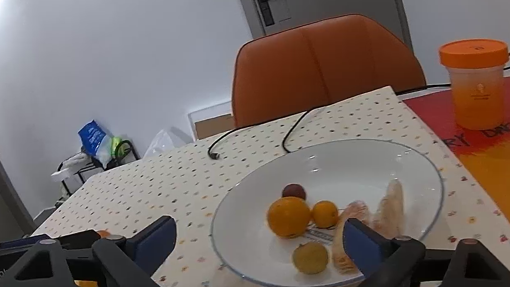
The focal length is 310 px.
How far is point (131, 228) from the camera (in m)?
0.39
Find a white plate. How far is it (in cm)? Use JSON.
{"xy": [407, 163], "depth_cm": 27.0}
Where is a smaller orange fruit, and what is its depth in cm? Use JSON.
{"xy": [325, 213], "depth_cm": 25.6}
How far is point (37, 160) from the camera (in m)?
2.13
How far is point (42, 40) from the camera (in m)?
1.72
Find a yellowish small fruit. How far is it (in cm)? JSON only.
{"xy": [310, 258], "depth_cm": 21.6}
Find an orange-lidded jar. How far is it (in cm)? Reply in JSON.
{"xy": [475, 84], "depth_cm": 30.6}
